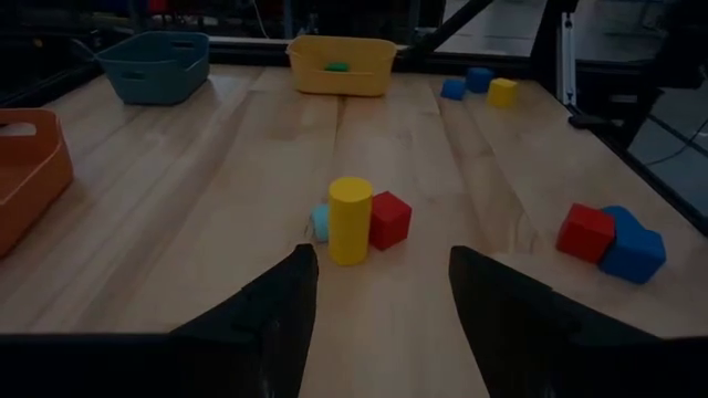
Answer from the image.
Hey, is the red cube at [392, 211] more than 32 cm away from the gripper's fingertips if you measure in a straight line?
(a) No
(b) Yes
(a)
Lateral avoidance of the yellow cylinder: which direction should the gripper move?
(a) right
(b) left
(a)
With fingertips that can travel 7.6 cm in a straight line, would the gripper fail to reach the light blue block at [318, 215]?
(a) Yes
(b) No
(a)
